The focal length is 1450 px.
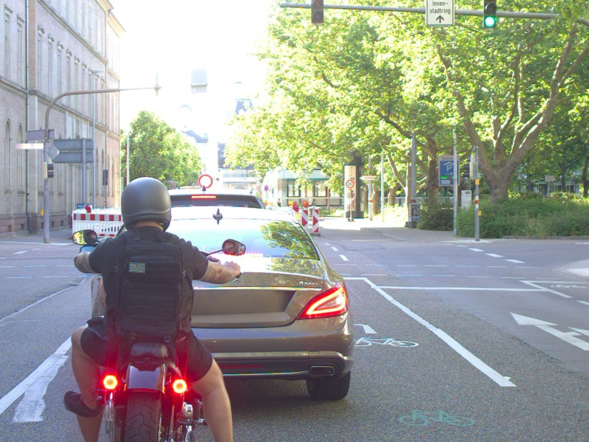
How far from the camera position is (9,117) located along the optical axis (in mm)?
53283

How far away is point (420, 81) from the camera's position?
58.6 metres

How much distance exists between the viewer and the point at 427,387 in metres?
11.7

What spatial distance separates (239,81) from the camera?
51731mm

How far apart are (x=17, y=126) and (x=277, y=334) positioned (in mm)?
46651

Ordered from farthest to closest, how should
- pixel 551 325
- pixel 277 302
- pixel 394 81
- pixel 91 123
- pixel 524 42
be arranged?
pixel 91 123 → pixel 394 81 → pixel 524 42 → pixel 551 325 → pixel 277 302

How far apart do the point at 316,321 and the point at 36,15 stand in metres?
51.0

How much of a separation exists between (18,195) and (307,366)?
4667cm

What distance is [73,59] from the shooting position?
2740 inches

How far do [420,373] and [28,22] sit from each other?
47.4 meters

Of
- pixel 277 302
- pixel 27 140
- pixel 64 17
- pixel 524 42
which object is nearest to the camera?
pixel 277 302

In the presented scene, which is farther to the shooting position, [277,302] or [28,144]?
[28,144]

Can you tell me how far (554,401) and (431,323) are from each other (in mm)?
6759

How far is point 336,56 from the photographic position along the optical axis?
75476 millimetres

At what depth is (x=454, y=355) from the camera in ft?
46.6

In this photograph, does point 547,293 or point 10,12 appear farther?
point 10,12

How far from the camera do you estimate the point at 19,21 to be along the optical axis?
56366 millimetres

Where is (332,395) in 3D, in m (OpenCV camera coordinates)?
(0.28, 1.27, 10.64)

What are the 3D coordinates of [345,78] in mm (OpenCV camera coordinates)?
(2705, -7427, 76360)

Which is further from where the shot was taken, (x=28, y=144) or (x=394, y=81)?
(x=394, y=81)

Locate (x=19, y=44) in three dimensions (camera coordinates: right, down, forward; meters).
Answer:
(-10.73, -6.85, 56.33)

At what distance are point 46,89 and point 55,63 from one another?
3.12 meters

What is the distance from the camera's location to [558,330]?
681 inches
